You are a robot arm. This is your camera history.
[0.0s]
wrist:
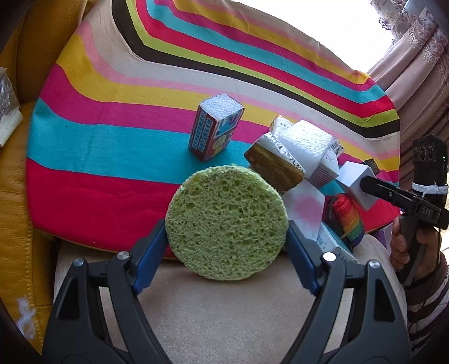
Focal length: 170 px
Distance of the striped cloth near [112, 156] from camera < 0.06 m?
No.

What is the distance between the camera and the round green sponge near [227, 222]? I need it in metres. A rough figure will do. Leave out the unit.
0.10

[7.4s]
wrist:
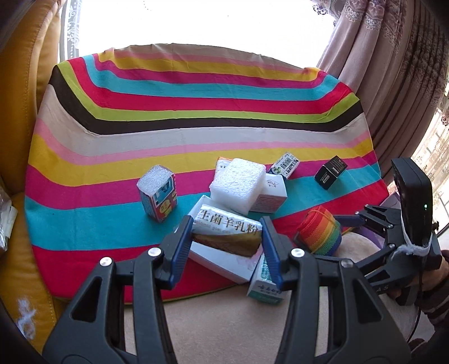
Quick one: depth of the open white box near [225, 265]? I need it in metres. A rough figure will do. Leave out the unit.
0.14

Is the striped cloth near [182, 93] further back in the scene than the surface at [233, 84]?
No.

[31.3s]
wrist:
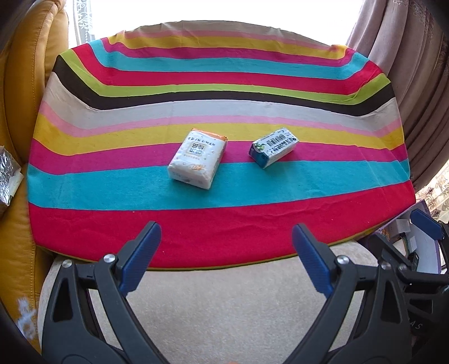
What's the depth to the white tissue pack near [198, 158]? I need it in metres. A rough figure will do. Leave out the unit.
0.19

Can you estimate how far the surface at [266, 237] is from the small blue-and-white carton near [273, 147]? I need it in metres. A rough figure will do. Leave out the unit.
0.12

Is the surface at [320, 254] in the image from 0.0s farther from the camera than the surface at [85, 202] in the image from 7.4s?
No.

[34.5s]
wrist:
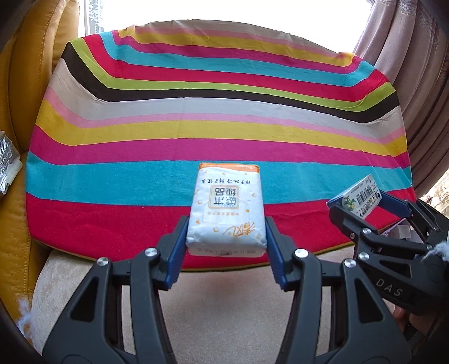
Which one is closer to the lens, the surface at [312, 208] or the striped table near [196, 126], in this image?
surface at [312, 208]

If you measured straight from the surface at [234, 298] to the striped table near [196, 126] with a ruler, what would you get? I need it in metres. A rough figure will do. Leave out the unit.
0.23

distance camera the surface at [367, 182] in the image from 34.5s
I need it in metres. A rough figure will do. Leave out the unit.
0.13

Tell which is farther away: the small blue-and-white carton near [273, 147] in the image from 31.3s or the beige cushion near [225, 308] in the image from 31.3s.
small blue-and-white carton

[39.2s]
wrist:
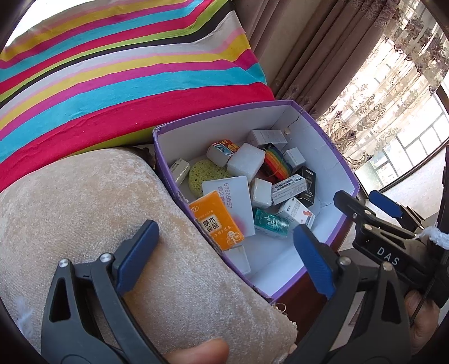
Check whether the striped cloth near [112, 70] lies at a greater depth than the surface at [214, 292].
Yes.

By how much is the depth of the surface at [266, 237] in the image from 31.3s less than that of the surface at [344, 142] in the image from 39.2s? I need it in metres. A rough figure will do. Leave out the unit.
0.64

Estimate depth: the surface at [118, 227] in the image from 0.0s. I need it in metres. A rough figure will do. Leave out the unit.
0.11

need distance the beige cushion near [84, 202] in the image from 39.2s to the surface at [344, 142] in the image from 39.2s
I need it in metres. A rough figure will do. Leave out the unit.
1.08

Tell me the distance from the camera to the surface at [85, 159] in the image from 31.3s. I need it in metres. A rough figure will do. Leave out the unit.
0.21

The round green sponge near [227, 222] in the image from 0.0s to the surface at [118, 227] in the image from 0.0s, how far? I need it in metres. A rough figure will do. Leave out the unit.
0.09

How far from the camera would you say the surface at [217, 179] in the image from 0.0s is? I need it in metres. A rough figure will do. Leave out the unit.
0.10

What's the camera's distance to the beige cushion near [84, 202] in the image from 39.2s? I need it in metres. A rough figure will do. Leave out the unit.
0.09

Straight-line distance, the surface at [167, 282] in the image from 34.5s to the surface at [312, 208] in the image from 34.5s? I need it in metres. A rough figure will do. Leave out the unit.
0.18

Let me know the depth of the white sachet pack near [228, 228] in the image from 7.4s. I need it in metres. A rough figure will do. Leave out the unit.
0.11

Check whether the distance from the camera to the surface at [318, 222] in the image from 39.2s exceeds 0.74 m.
No.

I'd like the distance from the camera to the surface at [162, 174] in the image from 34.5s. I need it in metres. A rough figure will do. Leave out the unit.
0.20

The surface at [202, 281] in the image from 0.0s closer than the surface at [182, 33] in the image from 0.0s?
Yes.

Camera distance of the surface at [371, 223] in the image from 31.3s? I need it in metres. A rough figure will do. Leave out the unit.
0.19

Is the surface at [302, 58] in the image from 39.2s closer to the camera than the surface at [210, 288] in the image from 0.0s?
No.

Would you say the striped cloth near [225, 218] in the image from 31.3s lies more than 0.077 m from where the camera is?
Yes.

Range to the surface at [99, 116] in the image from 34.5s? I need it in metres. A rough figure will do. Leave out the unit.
0.25

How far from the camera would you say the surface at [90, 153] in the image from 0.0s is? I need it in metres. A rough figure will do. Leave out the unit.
0.13

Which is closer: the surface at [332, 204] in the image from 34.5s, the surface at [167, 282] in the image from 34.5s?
surface at [167, 282] in the image from 34.5s

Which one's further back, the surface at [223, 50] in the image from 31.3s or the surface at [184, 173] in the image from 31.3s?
surface at [223, 50] in the image from 31.3s

